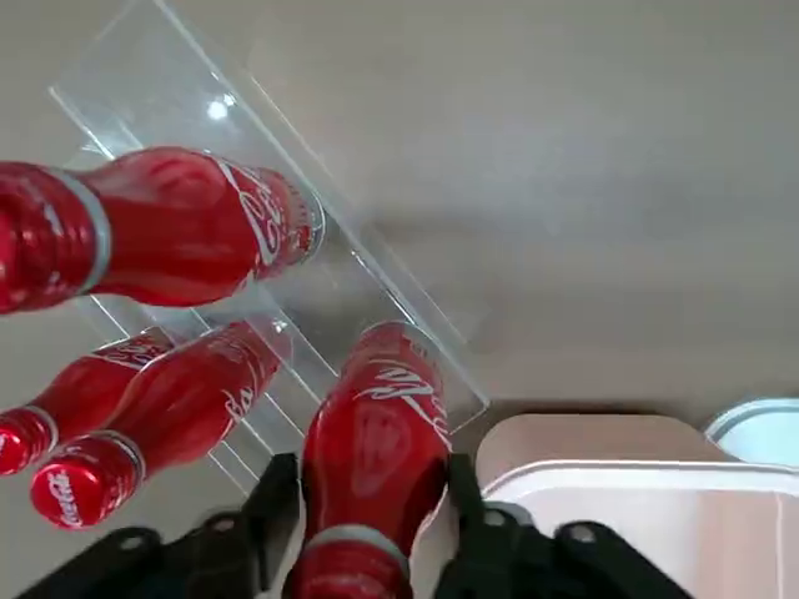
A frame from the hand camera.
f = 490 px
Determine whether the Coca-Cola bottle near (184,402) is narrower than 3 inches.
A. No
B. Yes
B.
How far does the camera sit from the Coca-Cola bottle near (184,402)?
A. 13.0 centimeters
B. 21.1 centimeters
B.
